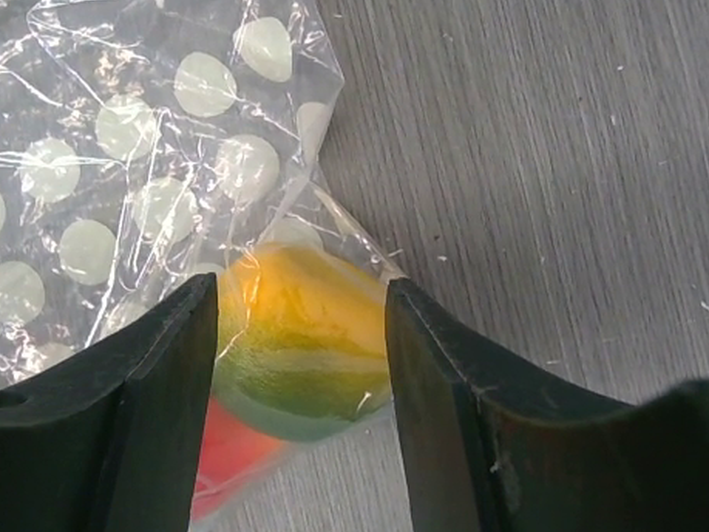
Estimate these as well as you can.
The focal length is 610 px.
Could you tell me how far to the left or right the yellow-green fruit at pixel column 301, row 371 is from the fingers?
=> For the yellow-green fruit at pixel column 301, row 371: 0.002 m left.
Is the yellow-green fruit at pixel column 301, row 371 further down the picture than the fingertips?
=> Yes.
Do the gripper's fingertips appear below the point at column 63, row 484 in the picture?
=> No.
